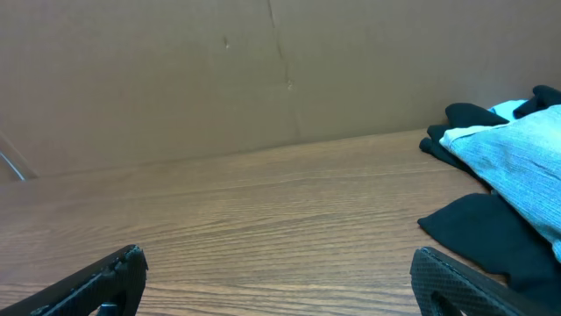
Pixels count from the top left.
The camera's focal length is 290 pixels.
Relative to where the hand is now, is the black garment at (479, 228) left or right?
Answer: right
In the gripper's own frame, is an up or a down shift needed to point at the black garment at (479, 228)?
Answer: down
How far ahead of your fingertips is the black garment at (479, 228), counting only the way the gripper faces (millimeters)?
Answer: 176 mm
